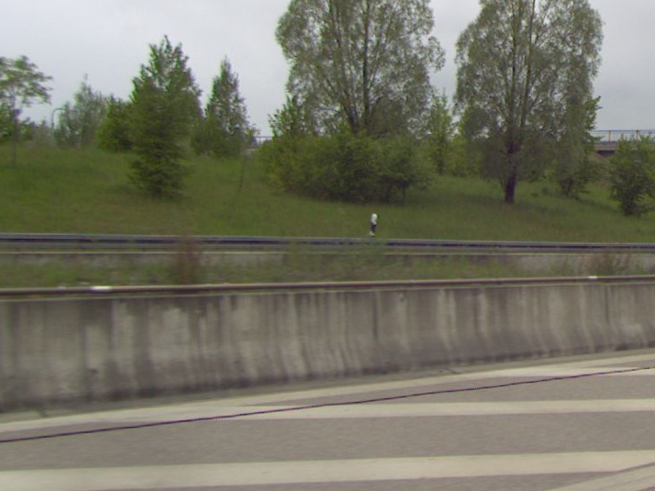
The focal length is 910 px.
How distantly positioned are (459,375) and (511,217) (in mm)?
33042

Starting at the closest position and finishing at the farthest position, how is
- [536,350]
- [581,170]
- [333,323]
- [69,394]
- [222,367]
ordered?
1. [69,394]
2. [222,367]
3. [333,323]
4. [536,350]
5. [581,170]

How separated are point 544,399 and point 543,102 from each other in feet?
127

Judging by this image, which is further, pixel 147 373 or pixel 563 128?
pixel 563 128

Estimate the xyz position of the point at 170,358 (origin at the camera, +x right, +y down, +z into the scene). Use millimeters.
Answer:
(-1317, 951, 8468)

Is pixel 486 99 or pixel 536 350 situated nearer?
pixel 536 350

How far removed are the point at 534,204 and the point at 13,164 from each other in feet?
78.2

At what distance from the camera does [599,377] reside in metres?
8.97

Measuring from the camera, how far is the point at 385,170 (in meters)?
39.6

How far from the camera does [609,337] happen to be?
11.1m

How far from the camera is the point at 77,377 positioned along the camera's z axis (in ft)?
26.3

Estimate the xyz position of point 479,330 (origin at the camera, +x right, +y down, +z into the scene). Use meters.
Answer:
(1.71, 0.91, 10.16)

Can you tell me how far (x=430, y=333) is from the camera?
9831mm

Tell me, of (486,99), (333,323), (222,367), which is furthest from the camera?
(486,99)

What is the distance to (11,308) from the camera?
7.89 metres

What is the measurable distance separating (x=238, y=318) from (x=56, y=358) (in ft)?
5.15

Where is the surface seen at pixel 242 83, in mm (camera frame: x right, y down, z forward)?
(-5811, -11244, 68714)

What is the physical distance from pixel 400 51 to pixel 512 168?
24.8 ft

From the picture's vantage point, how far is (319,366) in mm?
9054

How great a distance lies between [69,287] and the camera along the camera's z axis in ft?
28.3

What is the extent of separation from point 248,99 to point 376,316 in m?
60.6

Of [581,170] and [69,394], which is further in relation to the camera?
[581,170]

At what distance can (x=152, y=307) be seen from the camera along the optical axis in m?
8.42
